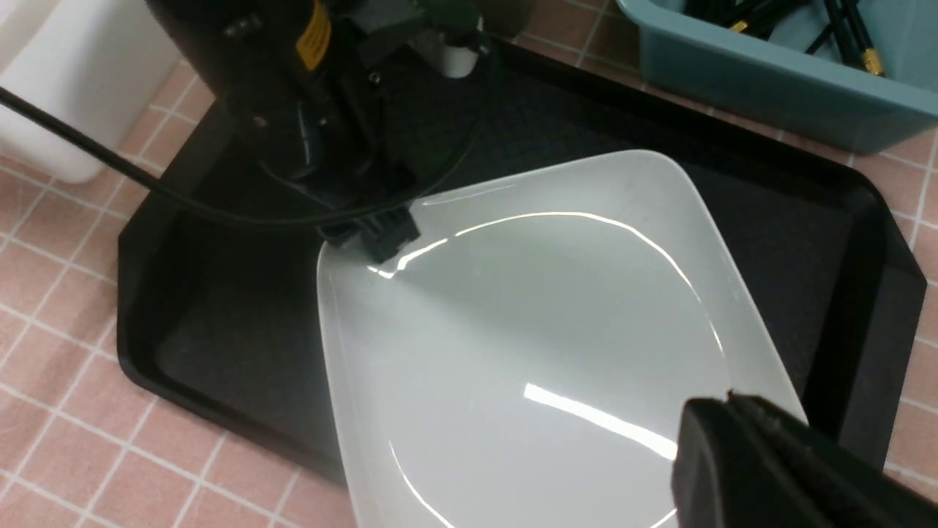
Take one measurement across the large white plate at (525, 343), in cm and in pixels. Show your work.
Real size ≈ 25.4 cm
Edges: (334, 410), (758, 313)
Apparent size = √((758 - 334)² + (410 - 313)²) = 435 px
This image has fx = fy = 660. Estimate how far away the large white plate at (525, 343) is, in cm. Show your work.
Distance from the camera = focal length · real size / apparent size = 660 · 25.4 / 435 = 38.5 cm
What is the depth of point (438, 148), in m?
0.445
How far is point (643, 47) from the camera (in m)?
0.416
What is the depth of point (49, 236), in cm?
42.6
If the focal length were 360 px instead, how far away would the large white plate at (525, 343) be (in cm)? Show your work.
Distance from the camera = focal length · real size / apparent size = 360 · 25.4 / 435 = 21.0 cm
